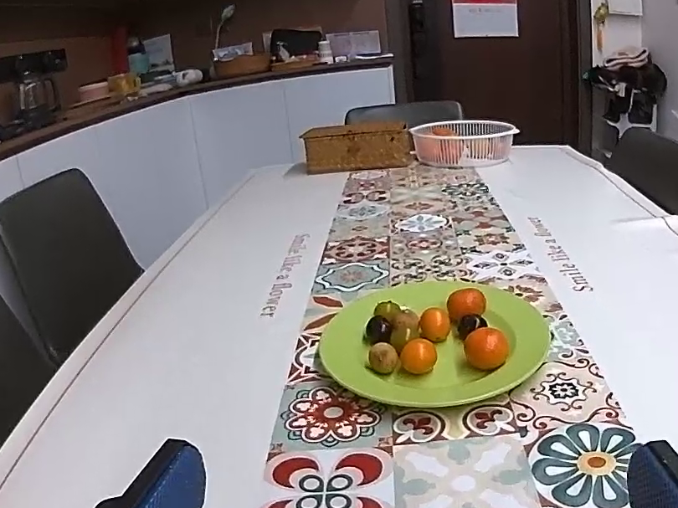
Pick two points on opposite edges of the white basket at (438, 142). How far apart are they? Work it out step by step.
True size ≈ 23.9 cm
Opposite edges: (413, 143), (512, 143)
Apparent size = 512 − 413 = 99 px
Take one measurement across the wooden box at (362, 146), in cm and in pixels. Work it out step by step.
True size ≈ 25.4 cm
Opposite edges: (306, 151), (409, 142)
Apparent size = √((409 − 306)² + (151 − 142)²) = 103 px
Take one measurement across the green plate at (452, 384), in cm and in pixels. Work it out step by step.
True size ≈ 21.8 cm
Opposite edges: (320, 344), (549, 344)
Apparent size = 549 − 320 = 229 px
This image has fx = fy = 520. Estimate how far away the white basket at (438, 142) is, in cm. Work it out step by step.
Depth = focal length × true size ÷ apparent size = 520 × 23.9 ÷ 99 = 125.5 cm
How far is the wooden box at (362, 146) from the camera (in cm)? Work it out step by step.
Depth = focal length × true size ÷ apparent size = 520 × 25.4 ÷ 103 = 128.2 cm
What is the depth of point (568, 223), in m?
0.81
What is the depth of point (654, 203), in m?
0.89
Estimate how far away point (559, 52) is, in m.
2.41
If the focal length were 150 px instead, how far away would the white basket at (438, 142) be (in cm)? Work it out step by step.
Depth = focal length × true size ÷ apparent size = 150 × 23.9 ÷ 99 = 36.2 cm
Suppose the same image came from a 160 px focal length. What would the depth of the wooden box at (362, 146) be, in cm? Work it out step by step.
Depth = focal length × true size ÷ apparent size = 160 × 25.4 ÷ 103 = 39.5 cm
